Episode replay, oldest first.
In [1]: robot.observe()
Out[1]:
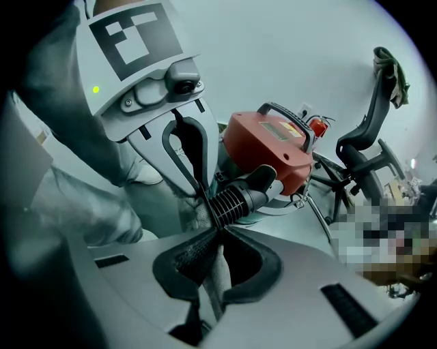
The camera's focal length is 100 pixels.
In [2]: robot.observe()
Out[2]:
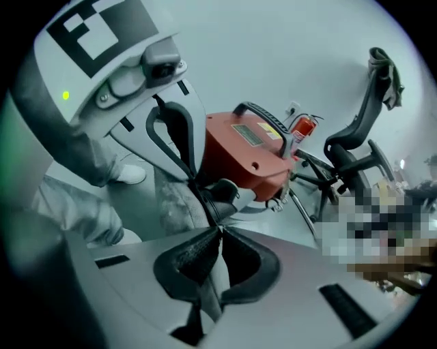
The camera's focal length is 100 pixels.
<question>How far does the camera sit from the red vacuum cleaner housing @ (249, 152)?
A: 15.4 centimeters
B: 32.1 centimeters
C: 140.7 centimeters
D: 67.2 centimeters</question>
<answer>A: 15.4 centimeters</answer>
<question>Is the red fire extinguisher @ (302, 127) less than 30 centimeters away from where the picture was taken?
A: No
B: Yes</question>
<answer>A: No</answer>
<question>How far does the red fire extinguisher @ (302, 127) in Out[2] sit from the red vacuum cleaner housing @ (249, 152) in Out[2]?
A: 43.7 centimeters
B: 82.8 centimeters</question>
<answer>B: 82.8 centimeters</answer>
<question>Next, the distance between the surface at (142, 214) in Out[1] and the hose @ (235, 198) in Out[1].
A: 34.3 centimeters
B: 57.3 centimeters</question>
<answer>B: 57.3 centimeters</answer>
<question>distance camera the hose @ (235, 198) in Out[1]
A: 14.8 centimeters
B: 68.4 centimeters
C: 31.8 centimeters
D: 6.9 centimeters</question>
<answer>A: 14.8 centimeters</answer>
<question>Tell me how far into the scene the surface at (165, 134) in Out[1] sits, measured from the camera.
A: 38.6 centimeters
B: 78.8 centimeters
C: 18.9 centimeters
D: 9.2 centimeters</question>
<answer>D: 9.2 centimeters</answer>
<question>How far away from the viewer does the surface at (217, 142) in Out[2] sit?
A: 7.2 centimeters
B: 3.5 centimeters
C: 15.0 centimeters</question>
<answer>C: 15.0 centimeters</answer>
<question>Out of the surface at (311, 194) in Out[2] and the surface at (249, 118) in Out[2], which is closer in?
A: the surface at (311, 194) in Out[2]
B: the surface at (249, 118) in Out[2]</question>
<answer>B: the surface at (249, 118) in Out[2]</answer>
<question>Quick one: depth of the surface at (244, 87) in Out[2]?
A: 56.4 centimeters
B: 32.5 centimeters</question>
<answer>A: 56.4 centimeters</answer>
